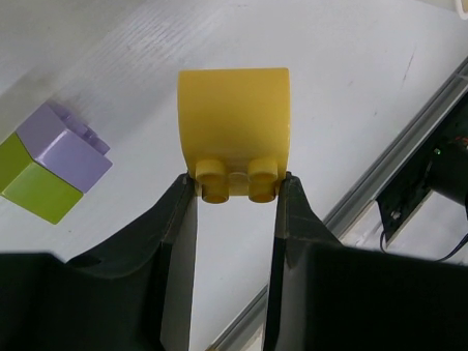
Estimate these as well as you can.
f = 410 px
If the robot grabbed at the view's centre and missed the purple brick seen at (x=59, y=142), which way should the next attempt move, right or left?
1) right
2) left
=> 2
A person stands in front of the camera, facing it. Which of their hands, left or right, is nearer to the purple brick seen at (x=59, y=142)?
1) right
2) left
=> 1
